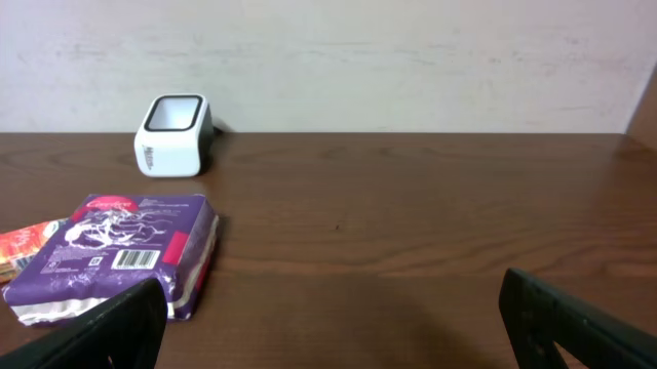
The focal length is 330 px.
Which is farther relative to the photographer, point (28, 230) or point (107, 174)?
point (107, 174)

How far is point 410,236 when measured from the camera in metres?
0.37

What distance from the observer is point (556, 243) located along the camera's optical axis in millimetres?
355

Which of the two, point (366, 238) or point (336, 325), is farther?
point (366, 238)

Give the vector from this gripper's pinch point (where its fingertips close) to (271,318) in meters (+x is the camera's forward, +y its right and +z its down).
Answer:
(0.184, -0.045, 0.079)

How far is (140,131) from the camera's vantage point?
44.7 cm

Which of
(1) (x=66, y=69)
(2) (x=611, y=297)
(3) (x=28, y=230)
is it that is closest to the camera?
(2) (x=611, y=297)

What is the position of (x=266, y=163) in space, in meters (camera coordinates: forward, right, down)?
(0.506, -0.090, -0.030)

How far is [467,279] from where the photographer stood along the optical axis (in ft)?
1.03

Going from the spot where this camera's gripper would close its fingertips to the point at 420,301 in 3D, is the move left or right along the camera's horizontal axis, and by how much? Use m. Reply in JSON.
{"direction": "right", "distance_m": 0.083}

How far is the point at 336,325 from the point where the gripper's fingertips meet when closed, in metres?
0.20

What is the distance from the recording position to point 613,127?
1.904 feet

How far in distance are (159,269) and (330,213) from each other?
20.1 cm

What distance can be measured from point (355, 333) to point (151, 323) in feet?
0.68

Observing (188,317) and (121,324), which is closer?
(121,324)

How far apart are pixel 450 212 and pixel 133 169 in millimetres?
448

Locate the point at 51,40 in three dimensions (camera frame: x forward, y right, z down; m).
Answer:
(0.525, -0.435, -0.227)

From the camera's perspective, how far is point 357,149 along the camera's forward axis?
0.55 m

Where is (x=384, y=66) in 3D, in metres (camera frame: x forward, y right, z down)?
(0.535, 0.095, -0.189)

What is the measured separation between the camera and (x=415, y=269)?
325mm

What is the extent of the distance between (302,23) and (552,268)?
454mm

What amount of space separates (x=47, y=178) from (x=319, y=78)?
0.43m

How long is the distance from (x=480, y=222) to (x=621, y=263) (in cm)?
13.3

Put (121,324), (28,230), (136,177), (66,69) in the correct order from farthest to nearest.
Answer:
(66,69), (136,177), (28,230), (121,324)

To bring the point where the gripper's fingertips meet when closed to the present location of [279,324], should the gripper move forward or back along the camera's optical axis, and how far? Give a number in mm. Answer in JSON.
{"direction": "forward", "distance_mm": 178}

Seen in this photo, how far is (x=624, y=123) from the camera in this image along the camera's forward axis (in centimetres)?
57.7

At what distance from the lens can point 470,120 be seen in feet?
1.90
